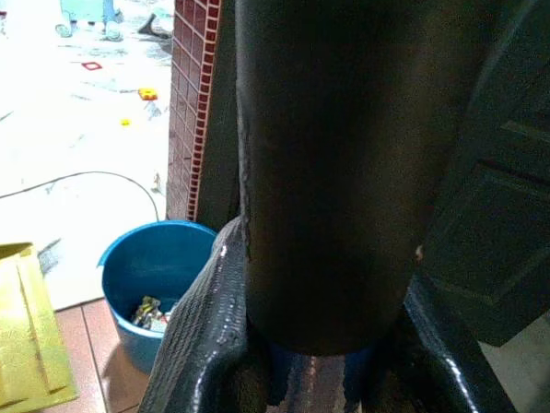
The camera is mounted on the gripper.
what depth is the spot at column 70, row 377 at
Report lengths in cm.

57.9 cm.

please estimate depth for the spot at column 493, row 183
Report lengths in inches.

31.3 in.

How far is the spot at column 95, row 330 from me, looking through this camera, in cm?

89.4 cm.

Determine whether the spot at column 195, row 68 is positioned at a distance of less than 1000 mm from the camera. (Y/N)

Y.

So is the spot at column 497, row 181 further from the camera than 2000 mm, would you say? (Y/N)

N.

